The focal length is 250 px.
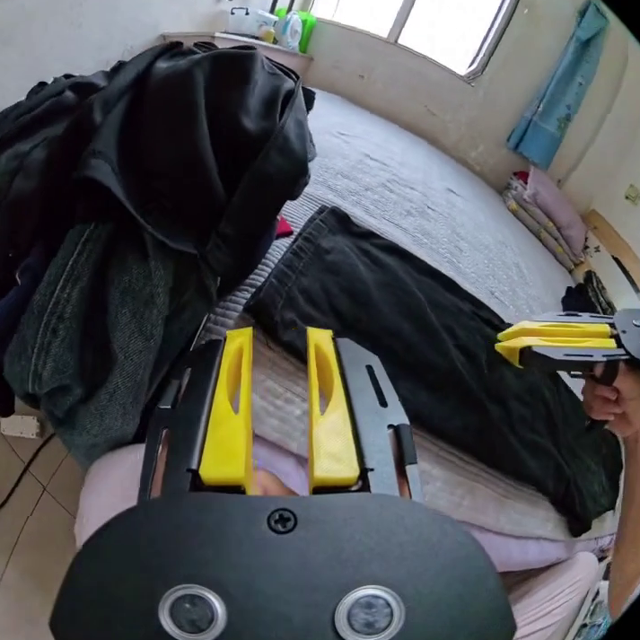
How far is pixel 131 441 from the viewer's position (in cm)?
17.7

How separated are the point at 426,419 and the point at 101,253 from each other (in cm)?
36.5

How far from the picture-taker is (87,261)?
13.2cm

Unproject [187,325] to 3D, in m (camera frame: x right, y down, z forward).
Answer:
(-0.113, 0.004, 0.196)

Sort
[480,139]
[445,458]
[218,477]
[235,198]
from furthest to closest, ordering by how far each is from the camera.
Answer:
1. [480,139]
2. [445,458]
3. [235,198]
4. [218,477]

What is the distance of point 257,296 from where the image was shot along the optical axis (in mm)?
271

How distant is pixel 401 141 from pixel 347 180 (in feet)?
3.87

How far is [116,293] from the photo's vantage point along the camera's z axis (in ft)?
0.47

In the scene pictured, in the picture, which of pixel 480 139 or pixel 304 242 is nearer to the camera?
pixel 304 242

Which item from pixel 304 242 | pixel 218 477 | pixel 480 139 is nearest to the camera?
pixel 218 477

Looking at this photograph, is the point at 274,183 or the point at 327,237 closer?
the point at 274,183

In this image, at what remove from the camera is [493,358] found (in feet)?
1.25

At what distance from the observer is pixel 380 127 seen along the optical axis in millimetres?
1407

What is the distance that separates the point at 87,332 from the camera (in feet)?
0.44

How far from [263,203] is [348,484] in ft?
0.70

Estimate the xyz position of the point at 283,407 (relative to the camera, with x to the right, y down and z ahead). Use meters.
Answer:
(-0.035, 0.086, 0.238)

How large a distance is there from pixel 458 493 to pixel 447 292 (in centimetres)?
32.7

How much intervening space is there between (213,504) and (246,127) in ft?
0.82

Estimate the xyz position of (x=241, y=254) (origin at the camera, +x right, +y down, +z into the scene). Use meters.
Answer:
(-0.068, -0.058, 0.211)

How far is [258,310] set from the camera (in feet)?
0.88

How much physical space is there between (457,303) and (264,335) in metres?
0.35

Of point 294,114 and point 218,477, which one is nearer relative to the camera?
point 218,477

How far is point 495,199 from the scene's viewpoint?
1.58 m
